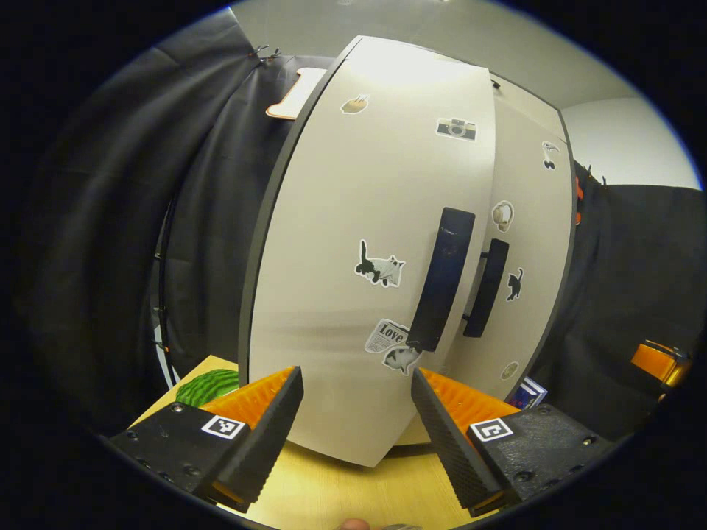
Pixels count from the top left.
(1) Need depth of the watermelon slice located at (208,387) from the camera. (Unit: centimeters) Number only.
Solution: 37.7
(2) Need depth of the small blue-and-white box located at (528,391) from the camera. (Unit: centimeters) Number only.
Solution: 27.7
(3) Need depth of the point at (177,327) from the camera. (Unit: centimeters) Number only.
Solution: 57.0
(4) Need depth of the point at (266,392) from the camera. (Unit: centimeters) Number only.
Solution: 10.3
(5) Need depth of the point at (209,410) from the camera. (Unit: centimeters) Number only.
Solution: 7.1
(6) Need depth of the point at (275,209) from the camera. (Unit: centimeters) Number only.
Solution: 27.2
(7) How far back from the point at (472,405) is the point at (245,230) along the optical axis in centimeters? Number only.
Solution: 55.1
